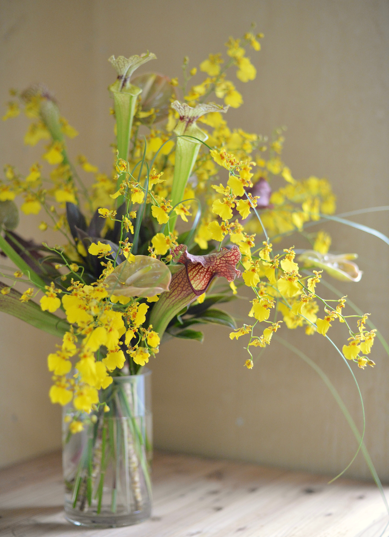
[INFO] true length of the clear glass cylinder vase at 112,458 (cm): 20
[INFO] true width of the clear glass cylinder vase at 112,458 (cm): 11
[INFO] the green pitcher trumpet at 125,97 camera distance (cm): 87
